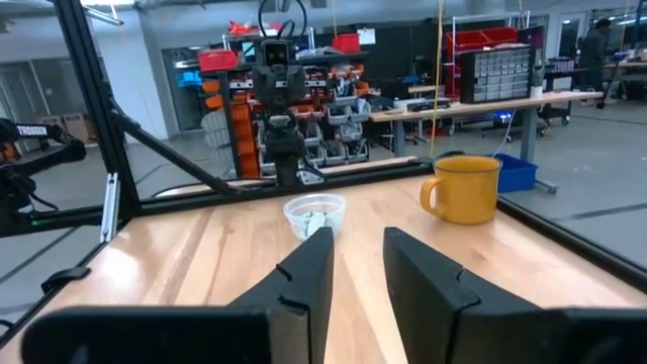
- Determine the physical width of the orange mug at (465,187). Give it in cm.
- 12.2 centimeters
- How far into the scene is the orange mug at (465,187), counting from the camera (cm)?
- 51.8 centimeters
